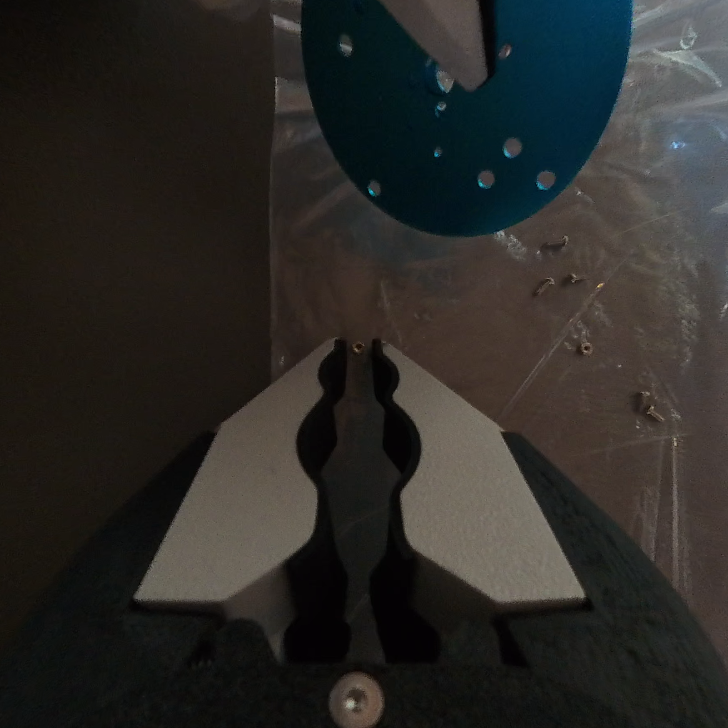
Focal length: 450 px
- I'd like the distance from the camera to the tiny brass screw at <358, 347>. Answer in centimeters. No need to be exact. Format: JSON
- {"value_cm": 15}
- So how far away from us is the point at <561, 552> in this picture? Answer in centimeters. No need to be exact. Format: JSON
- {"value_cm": 7}
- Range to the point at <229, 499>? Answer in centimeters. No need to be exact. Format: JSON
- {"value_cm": 8}
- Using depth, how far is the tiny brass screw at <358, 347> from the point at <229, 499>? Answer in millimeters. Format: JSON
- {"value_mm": 85}
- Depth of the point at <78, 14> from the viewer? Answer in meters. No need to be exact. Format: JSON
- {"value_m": 0.17}
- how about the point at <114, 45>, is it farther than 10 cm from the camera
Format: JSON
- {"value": true}
